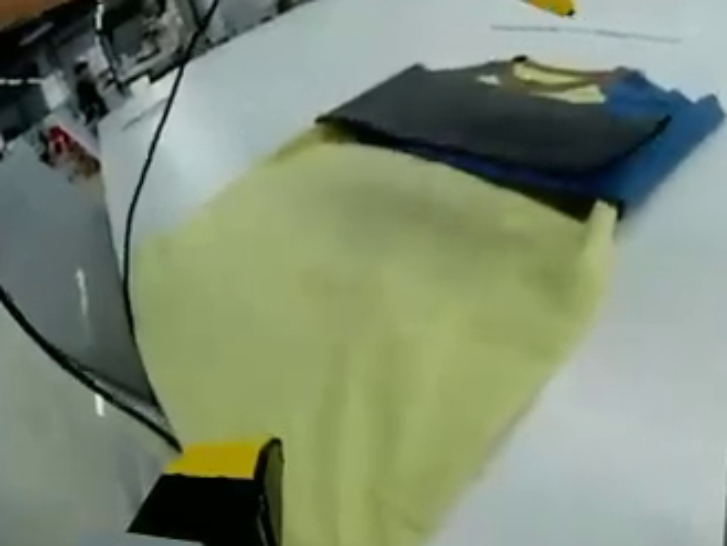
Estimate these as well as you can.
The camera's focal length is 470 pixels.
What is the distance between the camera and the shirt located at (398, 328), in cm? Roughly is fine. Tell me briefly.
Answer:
Depth: 22 centimetres.
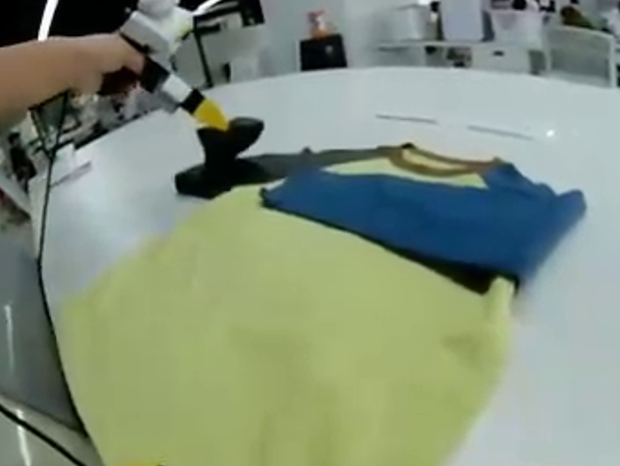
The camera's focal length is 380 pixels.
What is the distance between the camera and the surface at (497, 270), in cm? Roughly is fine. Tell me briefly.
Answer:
Depth: 22 centimetres.
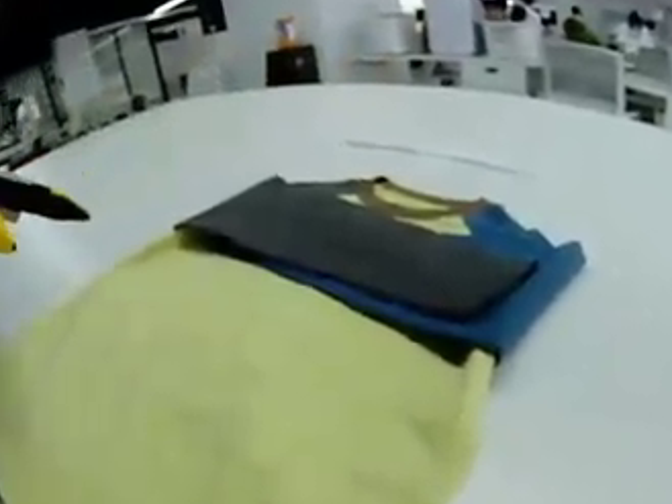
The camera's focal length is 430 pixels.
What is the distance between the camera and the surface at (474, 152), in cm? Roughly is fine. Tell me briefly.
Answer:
Depth: 55 centimetres.
